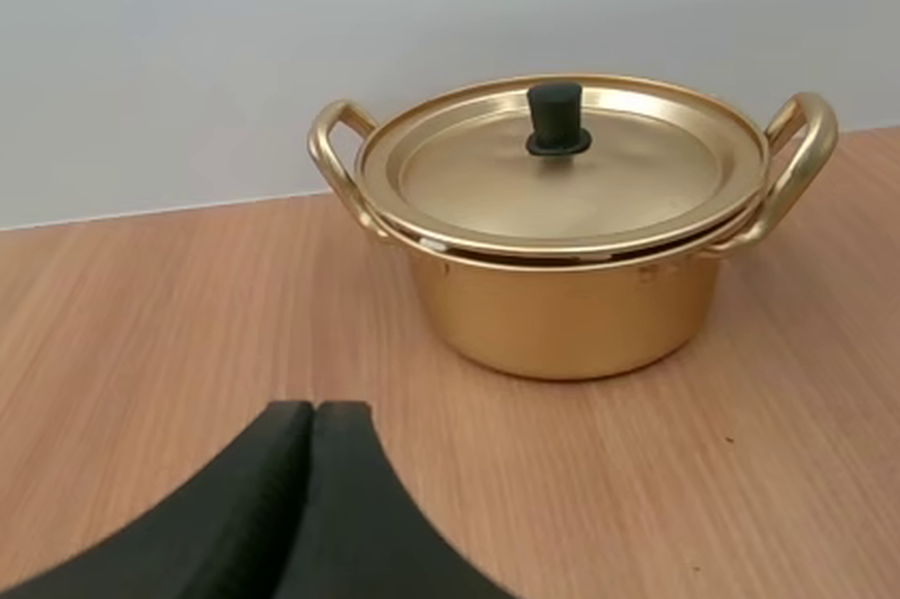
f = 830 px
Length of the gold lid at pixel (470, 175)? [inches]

6.4

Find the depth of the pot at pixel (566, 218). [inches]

11.8

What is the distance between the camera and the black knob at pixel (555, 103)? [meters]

0.327

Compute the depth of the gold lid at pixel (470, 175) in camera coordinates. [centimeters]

33.8

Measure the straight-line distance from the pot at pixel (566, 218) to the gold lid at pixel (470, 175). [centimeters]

5.2

